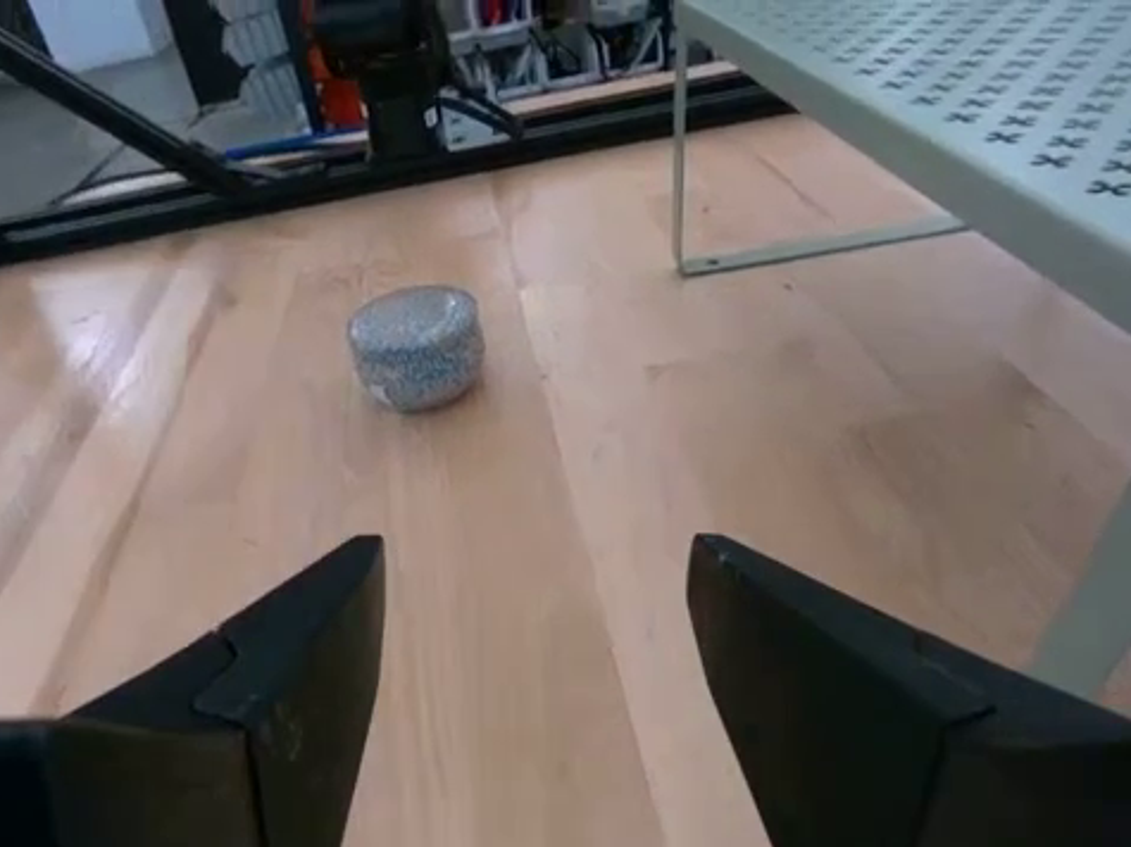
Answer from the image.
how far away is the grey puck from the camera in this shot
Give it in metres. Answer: 0.334 m
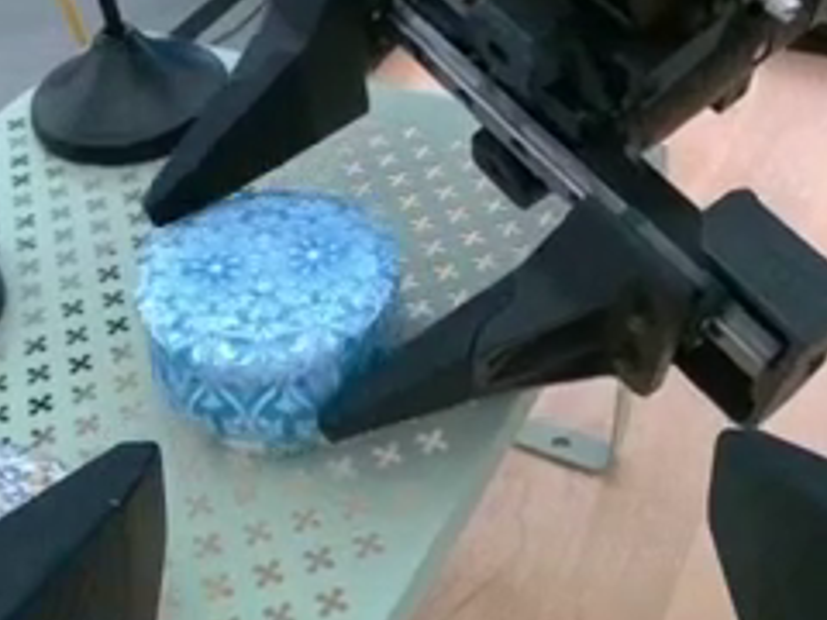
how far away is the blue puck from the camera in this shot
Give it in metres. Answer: 0.245 m
